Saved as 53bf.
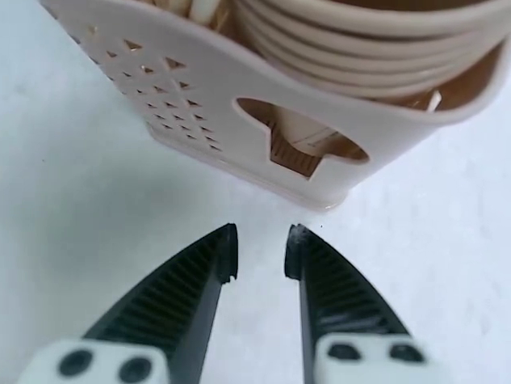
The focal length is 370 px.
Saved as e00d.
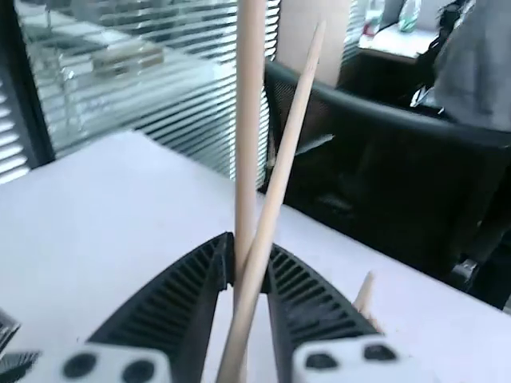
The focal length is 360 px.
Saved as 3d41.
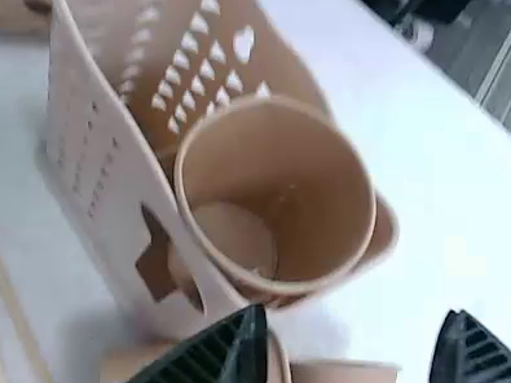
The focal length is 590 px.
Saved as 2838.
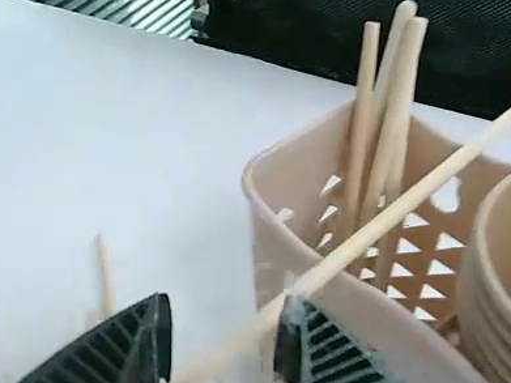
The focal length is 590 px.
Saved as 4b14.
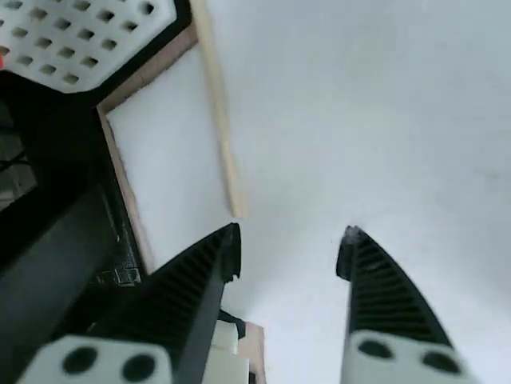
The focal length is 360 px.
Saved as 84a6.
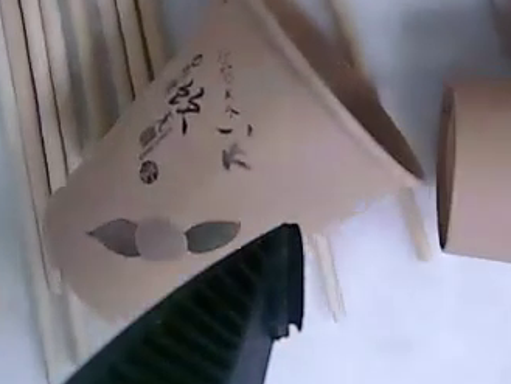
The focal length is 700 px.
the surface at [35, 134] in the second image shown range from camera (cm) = 69
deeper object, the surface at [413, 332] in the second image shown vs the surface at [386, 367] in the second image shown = surface at [413, 332] in the second image shown
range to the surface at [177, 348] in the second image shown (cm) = 8
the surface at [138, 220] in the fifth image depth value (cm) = 19
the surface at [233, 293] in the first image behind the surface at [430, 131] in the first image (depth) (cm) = 13
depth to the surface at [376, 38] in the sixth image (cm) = 23
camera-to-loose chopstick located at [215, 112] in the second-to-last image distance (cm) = 17
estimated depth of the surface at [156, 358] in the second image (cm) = 7
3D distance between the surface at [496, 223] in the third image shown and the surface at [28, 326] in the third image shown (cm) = 35
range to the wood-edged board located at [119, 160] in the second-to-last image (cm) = 18
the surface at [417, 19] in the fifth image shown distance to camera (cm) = 16
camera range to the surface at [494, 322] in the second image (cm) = 45
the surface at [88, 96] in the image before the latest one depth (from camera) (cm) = 17
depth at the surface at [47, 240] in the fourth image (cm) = 40
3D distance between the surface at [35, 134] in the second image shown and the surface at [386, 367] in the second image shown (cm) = 77
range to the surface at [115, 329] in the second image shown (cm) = 9
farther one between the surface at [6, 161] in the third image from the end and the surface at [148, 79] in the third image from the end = surface at [148, 79] in the third image from the end
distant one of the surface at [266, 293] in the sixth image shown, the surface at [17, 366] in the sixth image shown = surface at [17, 366] in the sixth image shown
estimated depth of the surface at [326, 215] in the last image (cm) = 18
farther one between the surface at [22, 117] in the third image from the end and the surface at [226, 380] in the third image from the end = surface at [22, 117] in the third image from the end
